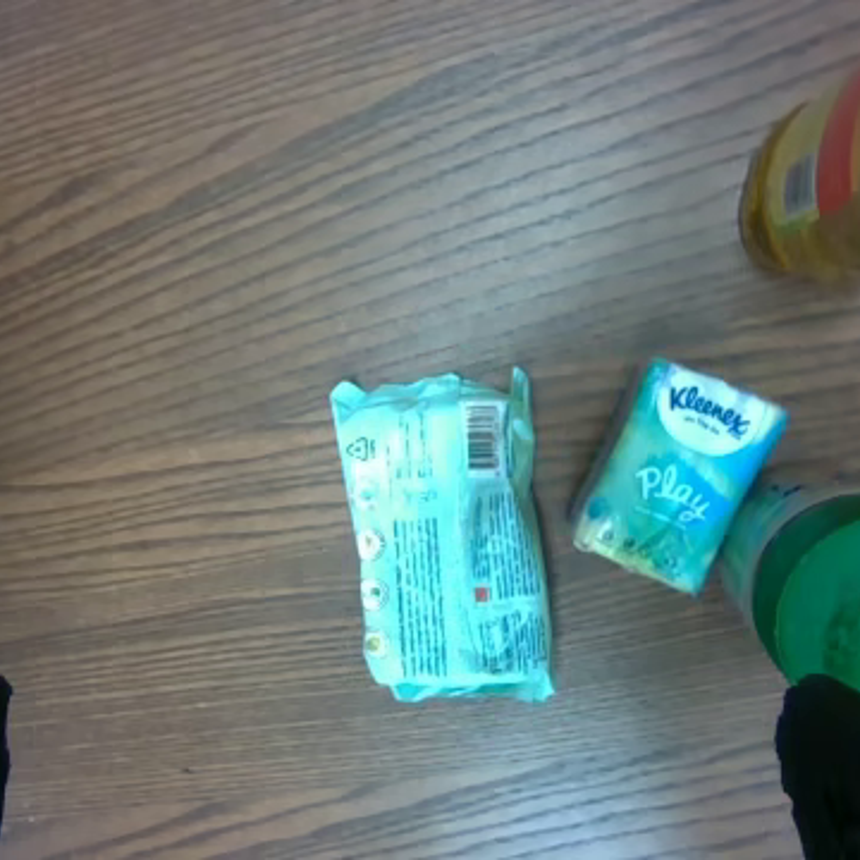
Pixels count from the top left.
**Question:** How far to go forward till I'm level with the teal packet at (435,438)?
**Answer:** around 19.3 cm

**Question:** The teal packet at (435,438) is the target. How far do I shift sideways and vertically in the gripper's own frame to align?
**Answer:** 0.8 cm to the right, 5.4 cm down

